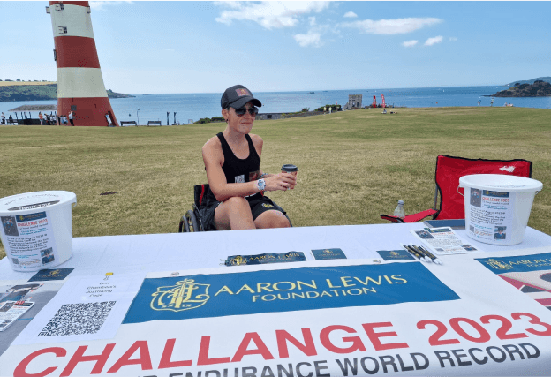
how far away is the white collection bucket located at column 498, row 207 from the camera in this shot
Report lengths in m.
1.261 m
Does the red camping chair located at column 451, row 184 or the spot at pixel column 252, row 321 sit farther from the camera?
the red camping chair located at column 451, row 184
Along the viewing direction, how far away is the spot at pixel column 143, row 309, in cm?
99.3 cm
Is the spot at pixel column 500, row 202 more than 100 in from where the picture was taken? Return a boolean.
false
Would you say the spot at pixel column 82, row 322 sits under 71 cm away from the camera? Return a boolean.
false
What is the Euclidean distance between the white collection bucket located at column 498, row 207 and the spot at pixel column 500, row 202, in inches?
0.7 in
